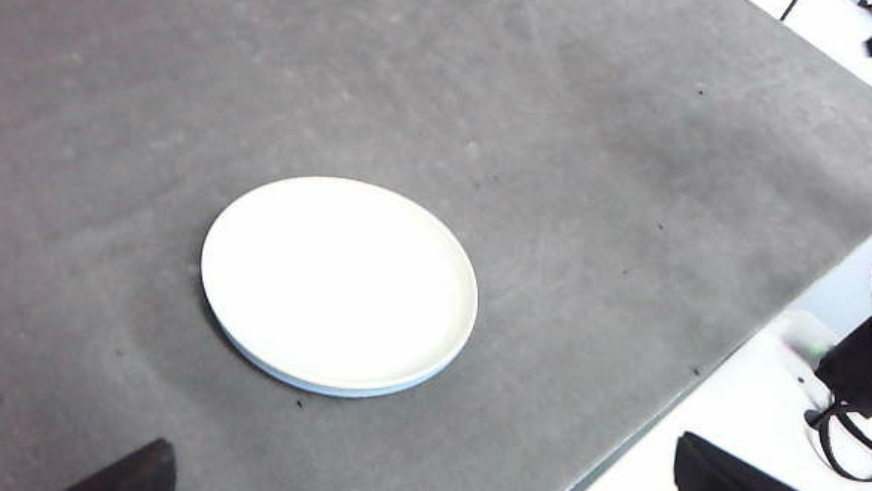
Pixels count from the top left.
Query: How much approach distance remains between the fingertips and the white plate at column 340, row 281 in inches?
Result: 15.2 inches.
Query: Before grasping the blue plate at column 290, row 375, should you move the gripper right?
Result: No.
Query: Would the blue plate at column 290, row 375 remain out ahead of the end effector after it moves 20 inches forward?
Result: No.
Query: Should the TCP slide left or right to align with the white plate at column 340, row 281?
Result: Left.
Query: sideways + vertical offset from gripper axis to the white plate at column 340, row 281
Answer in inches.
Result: 2.7 inches left; 4.1 inches down.
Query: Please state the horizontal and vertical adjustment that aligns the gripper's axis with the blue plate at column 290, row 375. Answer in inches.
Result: 3.7 inches left; 5.6 inches down.
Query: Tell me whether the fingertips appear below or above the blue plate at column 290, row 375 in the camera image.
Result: Below.
